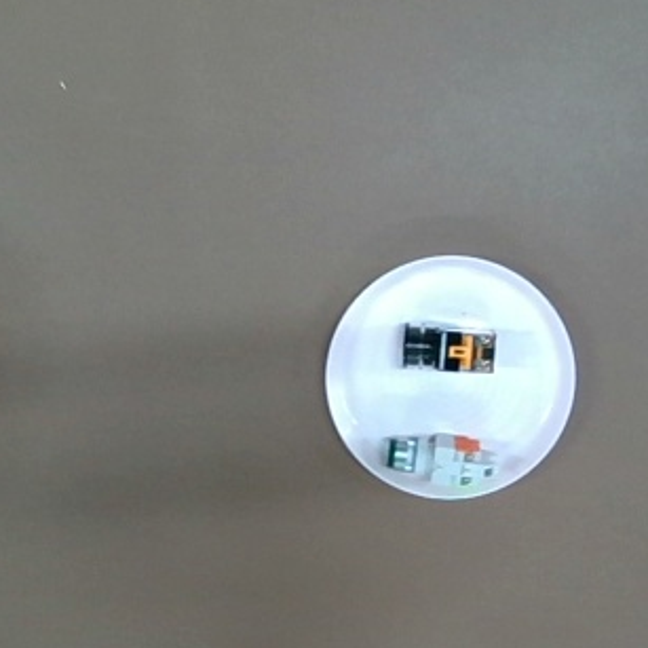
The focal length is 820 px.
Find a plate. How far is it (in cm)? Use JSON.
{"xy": [513, 410], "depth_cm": 62.4}
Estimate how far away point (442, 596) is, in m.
0.664
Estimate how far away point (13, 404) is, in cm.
64.9
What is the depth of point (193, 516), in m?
0.660
